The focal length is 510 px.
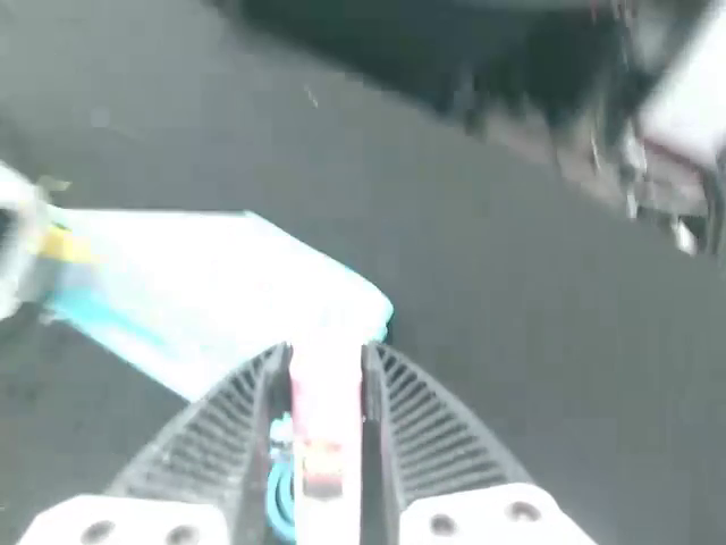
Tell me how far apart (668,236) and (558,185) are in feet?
0.331

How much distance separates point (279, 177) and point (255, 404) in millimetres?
326

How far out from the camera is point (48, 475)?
0.907 feet

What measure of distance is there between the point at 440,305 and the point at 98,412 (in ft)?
0.754

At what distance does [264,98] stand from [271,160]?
2.84 inches

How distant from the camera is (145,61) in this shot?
452 mm

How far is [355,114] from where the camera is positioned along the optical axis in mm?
459

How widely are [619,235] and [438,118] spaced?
187 millimetres

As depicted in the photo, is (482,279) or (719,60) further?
(719,60)

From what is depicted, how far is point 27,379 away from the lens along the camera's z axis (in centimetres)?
30.0

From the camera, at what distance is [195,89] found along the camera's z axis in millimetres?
445

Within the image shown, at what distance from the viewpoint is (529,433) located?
0.336 m

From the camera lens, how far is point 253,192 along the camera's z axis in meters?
0.399

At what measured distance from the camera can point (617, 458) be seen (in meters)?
0.337

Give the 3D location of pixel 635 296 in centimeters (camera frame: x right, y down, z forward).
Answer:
(21.8, 2.3, 40.3)

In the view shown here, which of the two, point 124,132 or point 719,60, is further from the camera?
point 719,60

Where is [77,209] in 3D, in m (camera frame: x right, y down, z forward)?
(-0.198, -0.041, 0.365)

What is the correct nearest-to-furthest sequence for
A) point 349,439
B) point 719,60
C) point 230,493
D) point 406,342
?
point 230,493
point 349,439
point 406,342
point 719,60

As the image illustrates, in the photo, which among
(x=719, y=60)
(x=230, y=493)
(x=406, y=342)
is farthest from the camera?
(x=719, y=60)

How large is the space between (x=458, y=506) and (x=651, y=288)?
15.65 inches

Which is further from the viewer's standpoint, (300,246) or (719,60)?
(719,60)

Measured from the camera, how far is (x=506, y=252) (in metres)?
0.406

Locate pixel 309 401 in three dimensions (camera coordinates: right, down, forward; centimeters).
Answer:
(-1.2, 3.2, 12.3)
